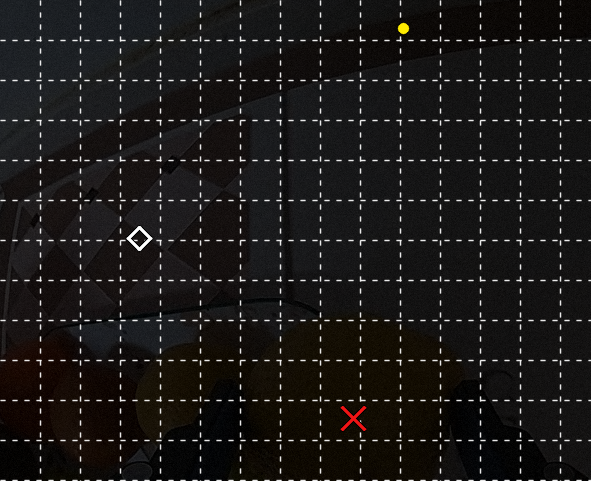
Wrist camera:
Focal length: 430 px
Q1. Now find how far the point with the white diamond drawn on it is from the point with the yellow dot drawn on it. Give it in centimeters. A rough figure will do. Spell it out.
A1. twenty-one centimetres

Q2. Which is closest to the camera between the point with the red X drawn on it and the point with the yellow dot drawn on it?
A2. the point with the red X drawn on it

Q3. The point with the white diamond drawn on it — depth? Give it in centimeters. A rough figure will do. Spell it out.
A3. twenty-seven centimetres

